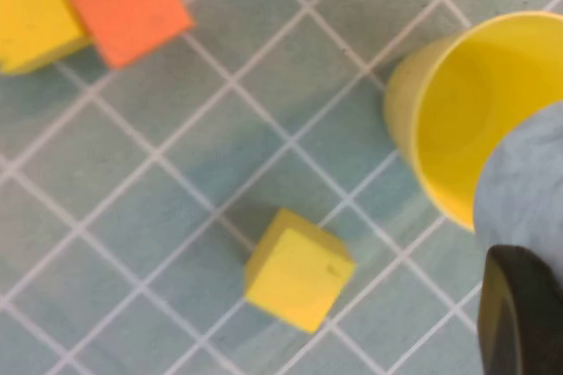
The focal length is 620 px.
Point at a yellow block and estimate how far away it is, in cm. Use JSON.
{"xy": [300, 267], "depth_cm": 25.8}
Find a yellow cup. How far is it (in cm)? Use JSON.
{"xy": [459, 92], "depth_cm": 28.6}
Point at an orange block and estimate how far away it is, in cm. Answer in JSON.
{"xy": [126, 3], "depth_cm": 23.9}
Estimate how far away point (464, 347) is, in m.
0.31
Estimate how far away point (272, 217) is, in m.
0.29
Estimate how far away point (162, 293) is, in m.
0.29
